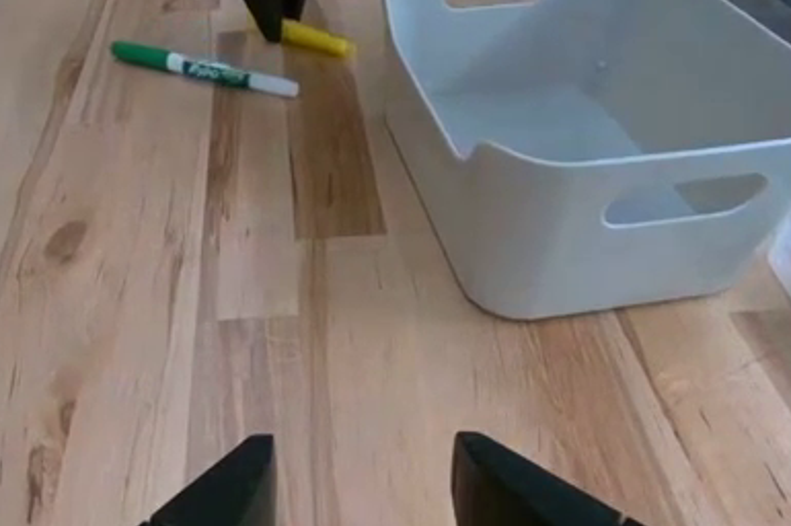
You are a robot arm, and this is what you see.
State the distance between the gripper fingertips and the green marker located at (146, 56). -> 40.3 cm
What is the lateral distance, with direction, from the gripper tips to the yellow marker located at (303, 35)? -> Left by 1.6 cm
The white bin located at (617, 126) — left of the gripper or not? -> No
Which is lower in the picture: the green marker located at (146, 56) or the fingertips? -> The fingertips
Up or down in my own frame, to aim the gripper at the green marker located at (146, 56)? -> Up
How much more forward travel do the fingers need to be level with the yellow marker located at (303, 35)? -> 38.8 cm
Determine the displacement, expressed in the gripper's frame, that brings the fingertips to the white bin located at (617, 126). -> Right by 15.8 cm, up by 4.2 cm and forward by 28.6 cm
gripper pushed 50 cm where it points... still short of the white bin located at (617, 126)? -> No
